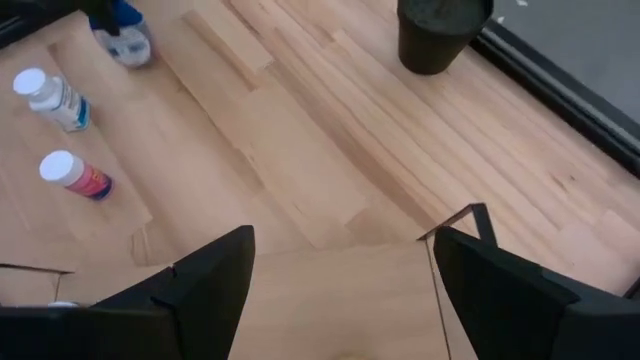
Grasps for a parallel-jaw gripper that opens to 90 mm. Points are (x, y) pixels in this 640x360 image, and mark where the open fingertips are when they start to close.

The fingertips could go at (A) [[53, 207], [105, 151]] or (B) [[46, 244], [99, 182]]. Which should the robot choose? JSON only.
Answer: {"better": "A", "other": "slips"}

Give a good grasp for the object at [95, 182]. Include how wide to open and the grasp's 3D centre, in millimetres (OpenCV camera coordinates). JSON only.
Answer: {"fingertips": [[59, 197], [92, 156]], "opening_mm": 60, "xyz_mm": [-293, -8, 391]}

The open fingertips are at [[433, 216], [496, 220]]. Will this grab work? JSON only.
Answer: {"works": true}

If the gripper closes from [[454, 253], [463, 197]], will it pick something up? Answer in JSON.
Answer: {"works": true}

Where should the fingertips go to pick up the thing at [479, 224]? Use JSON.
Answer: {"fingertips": [[429, 223], [503, 233]]}

